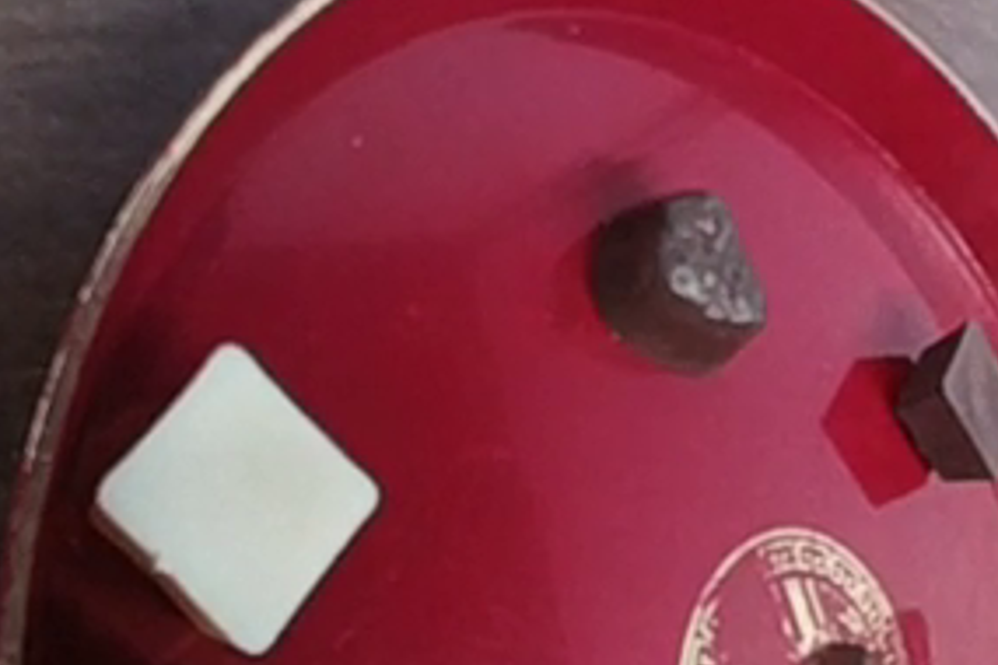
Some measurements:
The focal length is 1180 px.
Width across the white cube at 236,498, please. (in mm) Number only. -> 27
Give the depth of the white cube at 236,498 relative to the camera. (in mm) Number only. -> 135
